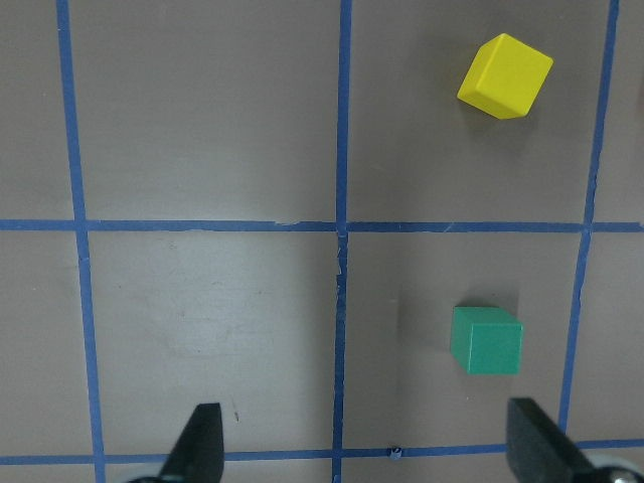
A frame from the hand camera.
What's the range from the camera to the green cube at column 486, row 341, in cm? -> 42.1 cm
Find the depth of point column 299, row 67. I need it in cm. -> 41.4 cm
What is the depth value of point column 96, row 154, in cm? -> 41.7 cm
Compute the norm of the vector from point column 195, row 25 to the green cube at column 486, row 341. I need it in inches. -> 14.9 in
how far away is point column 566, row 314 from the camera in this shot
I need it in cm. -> 47.6 cm
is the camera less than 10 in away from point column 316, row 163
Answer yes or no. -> no
